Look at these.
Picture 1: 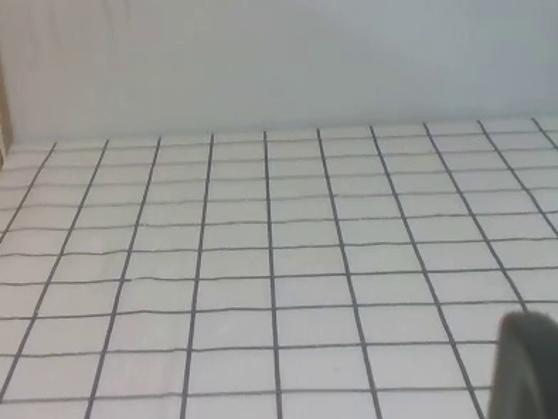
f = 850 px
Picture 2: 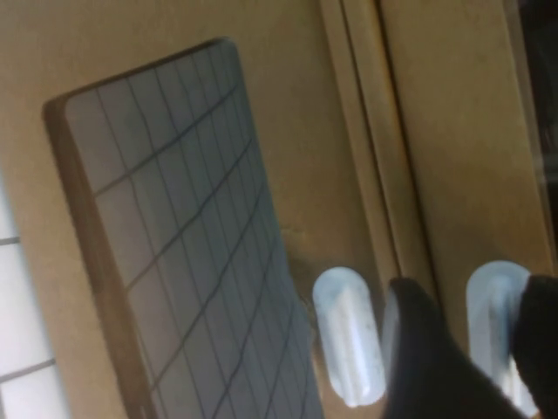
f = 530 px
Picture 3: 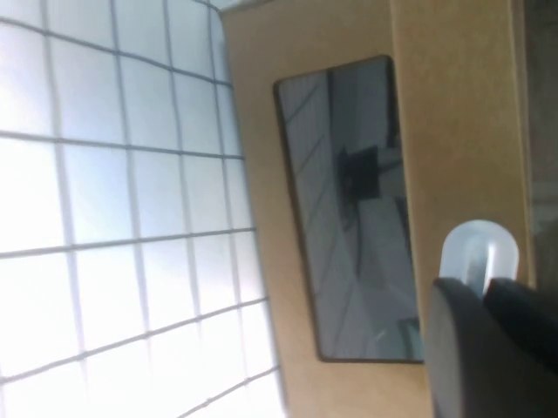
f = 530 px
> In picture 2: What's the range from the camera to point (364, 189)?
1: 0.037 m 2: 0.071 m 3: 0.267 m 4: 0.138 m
4
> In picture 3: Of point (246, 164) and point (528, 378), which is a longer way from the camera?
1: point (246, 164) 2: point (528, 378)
1
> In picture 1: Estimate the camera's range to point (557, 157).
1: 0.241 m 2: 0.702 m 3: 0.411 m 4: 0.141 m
2
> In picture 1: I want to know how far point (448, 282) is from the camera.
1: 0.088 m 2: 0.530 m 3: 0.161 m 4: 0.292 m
2
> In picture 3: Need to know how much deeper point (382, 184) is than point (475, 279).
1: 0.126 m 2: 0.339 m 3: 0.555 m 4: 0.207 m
4
